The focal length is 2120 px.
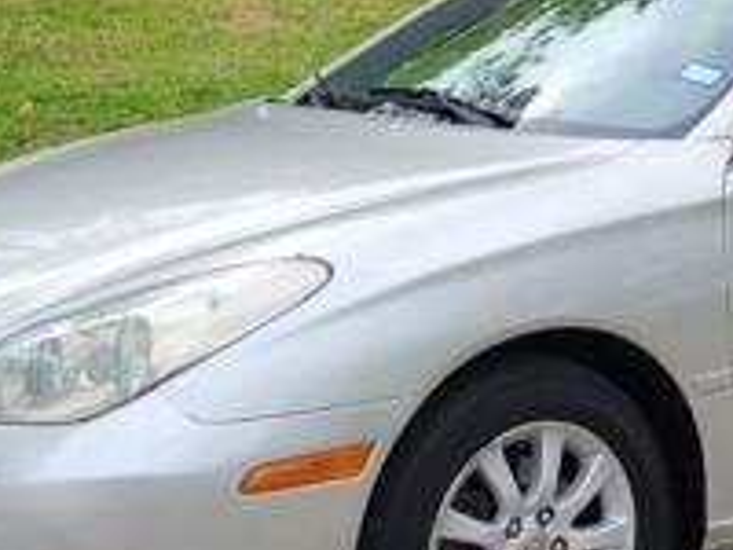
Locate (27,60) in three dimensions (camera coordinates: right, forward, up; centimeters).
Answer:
(-168, 1073, 107)

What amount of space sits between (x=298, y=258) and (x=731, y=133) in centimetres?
102

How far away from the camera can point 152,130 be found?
17.1ft

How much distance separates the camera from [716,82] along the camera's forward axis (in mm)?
4453

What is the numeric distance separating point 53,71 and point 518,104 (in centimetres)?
612

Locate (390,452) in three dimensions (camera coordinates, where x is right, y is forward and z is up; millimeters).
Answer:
(43, 3744, -312)

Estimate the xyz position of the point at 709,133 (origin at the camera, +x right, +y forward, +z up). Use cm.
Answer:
(70, 431, 29)

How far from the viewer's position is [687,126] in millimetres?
4342

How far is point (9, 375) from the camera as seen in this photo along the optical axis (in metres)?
3.73

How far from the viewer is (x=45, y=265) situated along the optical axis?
3.97 meters

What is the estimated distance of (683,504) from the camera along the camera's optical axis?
13.9 ft

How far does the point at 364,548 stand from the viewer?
148 inches

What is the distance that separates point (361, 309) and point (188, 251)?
1.18 ft

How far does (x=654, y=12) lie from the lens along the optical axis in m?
4.82

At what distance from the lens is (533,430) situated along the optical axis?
3938 millimetres

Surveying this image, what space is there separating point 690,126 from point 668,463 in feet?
2.29

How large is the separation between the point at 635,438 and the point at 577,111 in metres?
0.82

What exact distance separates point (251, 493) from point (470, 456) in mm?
453
